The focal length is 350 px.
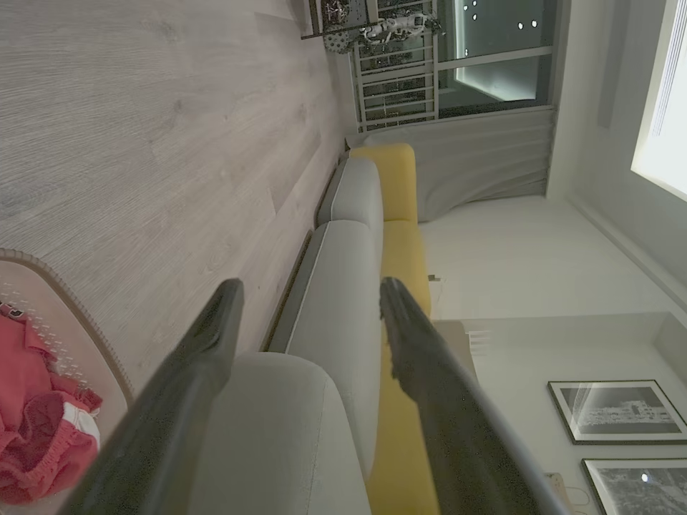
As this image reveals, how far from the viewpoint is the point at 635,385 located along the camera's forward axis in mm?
2329

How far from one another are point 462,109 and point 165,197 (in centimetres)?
401.6

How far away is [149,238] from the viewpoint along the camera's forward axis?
0.696 meters

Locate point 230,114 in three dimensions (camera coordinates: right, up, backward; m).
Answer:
(-0.366, 0.461, -1.086)

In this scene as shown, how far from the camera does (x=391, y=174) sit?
10.437 ft

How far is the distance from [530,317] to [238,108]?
236.6 centimetres

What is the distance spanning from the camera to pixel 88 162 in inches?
21.67

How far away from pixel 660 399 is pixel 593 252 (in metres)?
1.311

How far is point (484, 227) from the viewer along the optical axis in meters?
3.790

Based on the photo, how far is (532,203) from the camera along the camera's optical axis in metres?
4.149

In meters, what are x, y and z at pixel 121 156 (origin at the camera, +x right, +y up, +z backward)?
(-0.421, 0.192, -0.624)

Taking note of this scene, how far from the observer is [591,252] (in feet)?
10.288

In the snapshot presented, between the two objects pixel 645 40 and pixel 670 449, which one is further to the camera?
pixel 645 40

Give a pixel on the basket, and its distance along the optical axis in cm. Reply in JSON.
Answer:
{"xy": [44, 286], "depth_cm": 33.7}

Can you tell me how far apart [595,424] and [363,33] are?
3.310 meters

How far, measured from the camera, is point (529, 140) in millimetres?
3859

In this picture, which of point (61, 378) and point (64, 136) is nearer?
point (61, 378)

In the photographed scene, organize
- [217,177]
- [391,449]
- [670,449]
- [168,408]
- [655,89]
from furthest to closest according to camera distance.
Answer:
[655,89]
[670,449]
[391,449]
[217,177]
[168,408]
